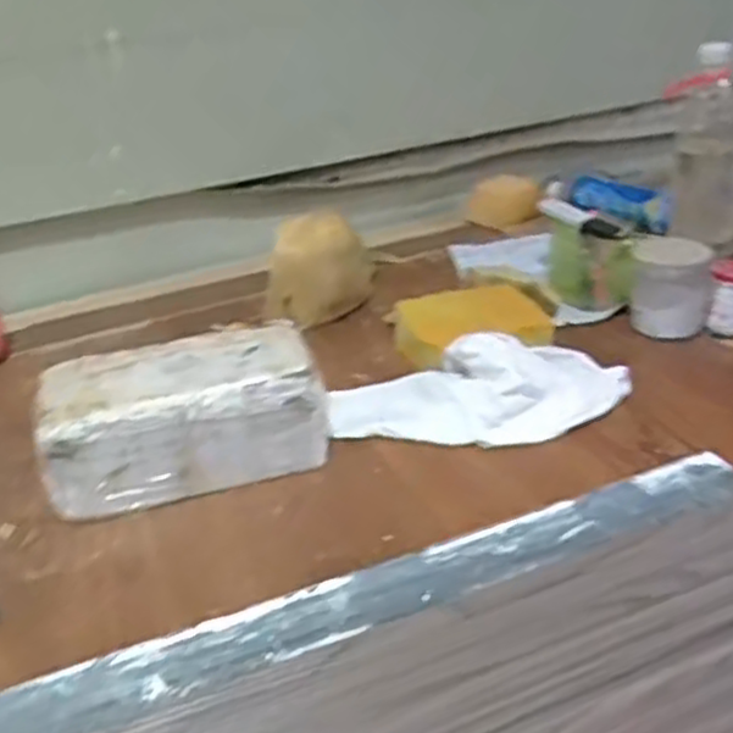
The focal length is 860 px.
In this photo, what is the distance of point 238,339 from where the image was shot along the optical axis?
77.9 centimetres

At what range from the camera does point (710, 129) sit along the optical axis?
1767 millimetres

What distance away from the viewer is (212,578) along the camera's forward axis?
650 mm

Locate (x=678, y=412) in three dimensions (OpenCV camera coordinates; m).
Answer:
(0.296, 0.044, 0.803)

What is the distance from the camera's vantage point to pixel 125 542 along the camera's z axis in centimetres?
69.8

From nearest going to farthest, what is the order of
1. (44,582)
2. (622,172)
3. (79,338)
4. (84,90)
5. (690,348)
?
(44,582) → (690,348) → (79,338) → (84,90) → (622,172)

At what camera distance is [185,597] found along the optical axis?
638 millimetres

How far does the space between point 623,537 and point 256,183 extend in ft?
2.862

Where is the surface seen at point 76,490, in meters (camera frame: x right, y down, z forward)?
(-0.236, 0.101, 0.710)

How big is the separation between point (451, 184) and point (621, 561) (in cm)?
93.8

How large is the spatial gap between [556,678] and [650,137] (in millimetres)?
1267

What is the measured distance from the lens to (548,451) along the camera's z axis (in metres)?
0.765

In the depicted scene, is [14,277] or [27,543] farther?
[14,277]

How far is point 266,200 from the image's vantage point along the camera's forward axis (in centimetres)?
132.2

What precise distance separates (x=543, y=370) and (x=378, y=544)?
25.1 centimetres

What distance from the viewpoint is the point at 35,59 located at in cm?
119.6

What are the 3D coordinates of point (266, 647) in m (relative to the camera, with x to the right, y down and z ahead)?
(-0.061, 0.172, 0.535)

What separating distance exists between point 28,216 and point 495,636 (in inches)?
37.72

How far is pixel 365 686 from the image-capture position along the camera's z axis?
49.6cm

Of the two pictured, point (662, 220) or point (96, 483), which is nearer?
point (96, 483)

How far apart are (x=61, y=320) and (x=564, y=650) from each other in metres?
0.848

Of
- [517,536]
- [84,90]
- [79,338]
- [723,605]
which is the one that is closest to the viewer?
[723,605]

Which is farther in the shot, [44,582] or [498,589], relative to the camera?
[44,582]
